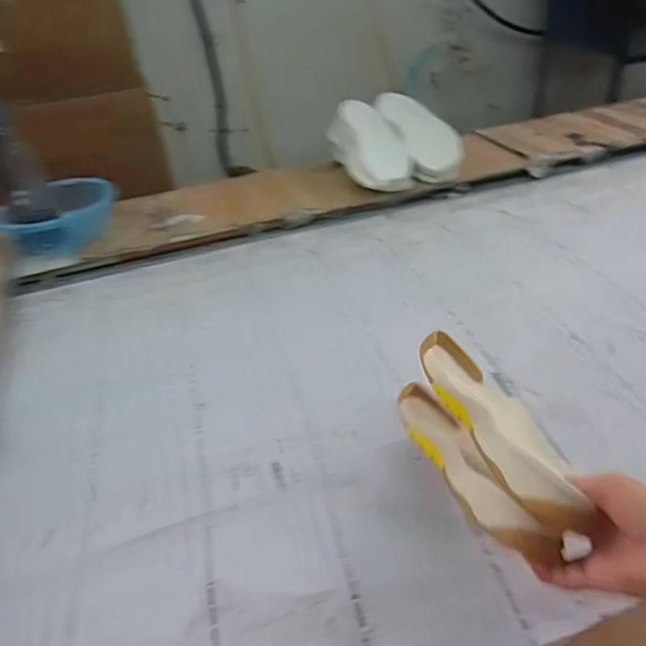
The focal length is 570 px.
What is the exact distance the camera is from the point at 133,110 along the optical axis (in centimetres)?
192.2

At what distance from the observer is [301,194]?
1.184 metres

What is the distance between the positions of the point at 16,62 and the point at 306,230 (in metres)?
1.279

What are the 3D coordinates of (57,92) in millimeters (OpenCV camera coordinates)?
(-870, -755, 1858)

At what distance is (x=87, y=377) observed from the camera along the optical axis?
2.651 ft

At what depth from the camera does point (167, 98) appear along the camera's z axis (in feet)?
7.505

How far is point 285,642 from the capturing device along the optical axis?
0.484 m

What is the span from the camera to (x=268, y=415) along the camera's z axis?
69.3 cm

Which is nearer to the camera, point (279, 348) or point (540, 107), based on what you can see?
point (279, 348)

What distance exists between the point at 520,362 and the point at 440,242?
1.202 ft

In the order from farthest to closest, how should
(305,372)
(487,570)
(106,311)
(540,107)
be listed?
(540,107) → (106,311) → (305,372) → (487,570)

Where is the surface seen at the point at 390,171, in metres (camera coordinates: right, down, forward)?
(0.141, -0.315, 1.173)

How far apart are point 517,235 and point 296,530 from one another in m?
0.694

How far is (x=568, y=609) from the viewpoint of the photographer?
483 mm

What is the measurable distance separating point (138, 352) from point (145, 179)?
136.5 centimetres

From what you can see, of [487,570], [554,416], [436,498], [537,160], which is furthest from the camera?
[537,160]

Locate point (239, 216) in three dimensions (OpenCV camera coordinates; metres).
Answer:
(-0.170, -0.217, 1.154)

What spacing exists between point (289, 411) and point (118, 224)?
67.3cm

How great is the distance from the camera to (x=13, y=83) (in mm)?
1767

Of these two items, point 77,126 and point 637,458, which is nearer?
point 637,458

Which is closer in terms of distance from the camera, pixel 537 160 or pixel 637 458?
pixel 637 458

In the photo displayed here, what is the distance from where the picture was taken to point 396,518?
56.1 cm

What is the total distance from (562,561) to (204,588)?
0.314 metres
